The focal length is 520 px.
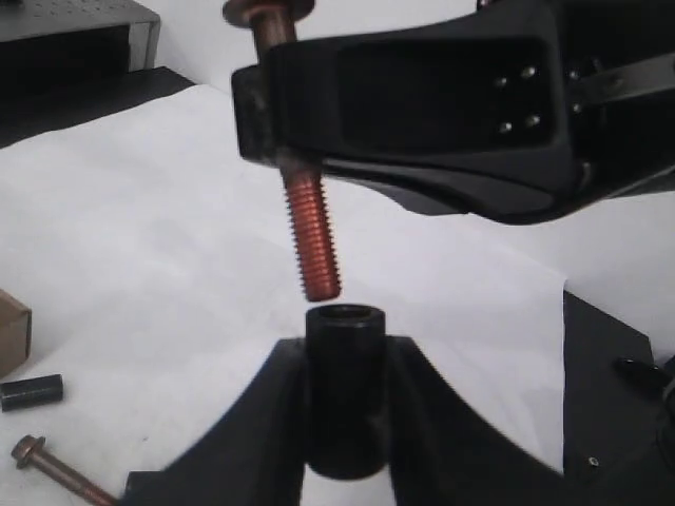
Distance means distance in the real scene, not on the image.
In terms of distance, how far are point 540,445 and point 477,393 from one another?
0.07m

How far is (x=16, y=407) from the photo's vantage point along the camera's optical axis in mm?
315

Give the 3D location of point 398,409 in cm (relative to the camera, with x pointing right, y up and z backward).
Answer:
(1.1, -3.3, -9.5)

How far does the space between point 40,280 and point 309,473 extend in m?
0.24

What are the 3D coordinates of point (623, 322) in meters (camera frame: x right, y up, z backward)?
(0.367, -0.118, -0.676)

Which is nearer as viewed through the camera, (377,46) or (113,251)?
(377,46)

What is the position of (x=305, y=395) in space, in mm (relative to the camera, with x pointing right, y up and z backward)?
(-7, -34, -107)

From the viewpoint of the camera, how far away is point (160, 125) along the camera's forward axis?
1.980ft

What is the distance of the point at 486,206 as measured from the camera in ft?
0.47

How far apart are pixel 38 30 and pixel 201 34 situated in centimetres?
19.7

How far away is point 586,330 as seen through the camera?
617 millimetres

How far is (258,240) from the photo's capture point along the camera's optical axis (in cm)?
51.5

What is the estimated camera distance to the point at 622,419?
1.712ft

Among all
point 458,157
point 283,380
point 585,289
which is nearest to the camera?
point 283,380

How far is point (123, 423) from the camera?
335 millimetres

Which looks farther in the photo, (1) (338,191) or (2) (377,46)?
(1) (338,191)

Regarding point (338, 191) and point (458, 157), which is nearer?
point (458, 157)

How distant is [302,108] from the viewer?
11.0cm

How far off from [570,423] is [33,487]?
1.425 feet

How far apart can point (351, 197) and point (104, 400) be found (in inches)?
14.70

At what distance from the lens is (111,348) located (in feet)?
1.22

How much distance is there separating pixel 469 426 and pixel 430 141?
0.06 m

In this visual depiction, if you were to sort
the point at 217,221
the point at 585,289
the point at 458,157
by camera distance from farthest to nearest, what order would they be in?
the point at 585,289 > the point at 217,221 > the point at 458,157
